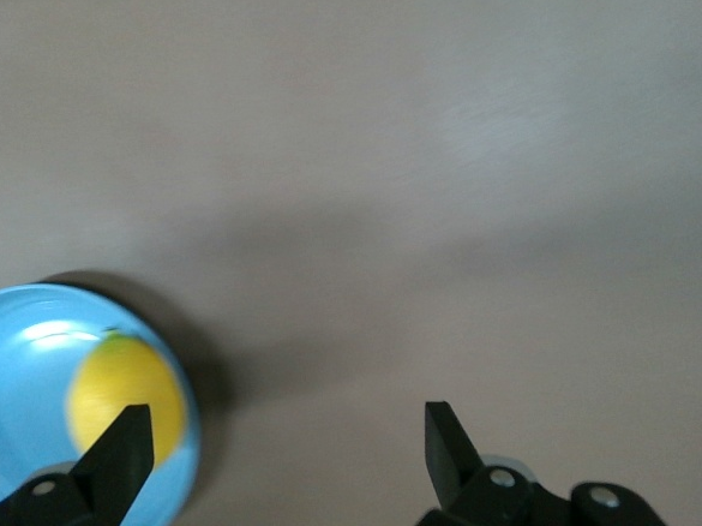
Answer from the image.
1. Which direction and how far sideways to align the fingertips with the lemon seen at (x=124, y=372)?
Left 10.4 centimeters.
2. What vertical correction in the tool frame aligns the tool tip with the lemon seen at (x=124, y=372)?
Down 3.1 centimeters.
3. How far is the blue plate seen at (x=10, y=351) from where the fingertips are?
25.4 centimeters.
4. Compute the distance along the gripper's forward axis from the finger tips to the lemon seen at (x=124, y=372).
10.7 centimeters.
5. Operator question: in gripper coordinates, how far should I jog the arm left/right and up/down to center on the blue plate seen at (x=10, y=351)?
Left 20.1 centimeters, down 3.4 centimeters.
